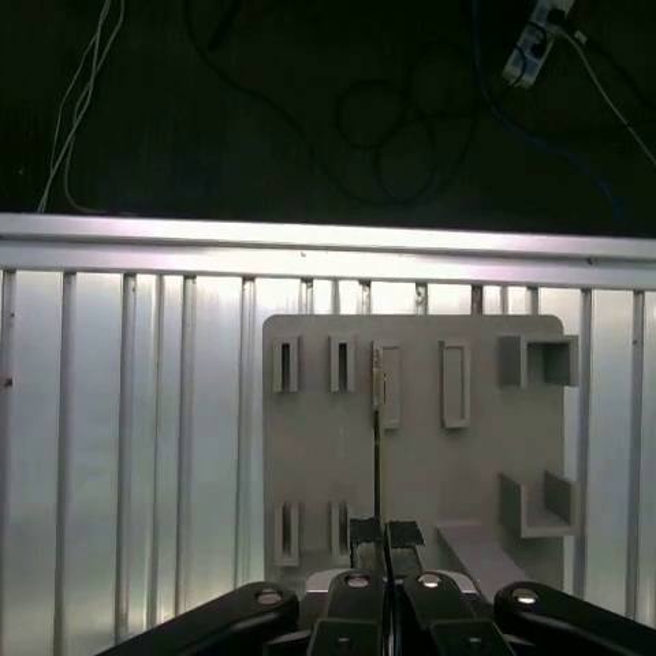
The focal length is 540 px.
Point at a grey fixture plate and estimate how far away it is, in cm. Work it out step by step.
Position in the image: (418, 479)
Edges: (264, 451), (562, 451)
Span in pixels = 562 - 264 = 298 px
True span ≈ 20.6 cm
Depth = focal length × true span / span in pixels = 540 × 20.6 / 298 = 37.3 cm
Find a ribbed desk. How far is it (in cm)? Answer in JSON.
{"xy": [92, 412], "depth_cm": 36.2}
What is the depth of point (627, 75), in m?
1.247
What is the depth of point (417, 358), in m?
0.369
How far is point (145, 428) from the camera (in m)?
0.365
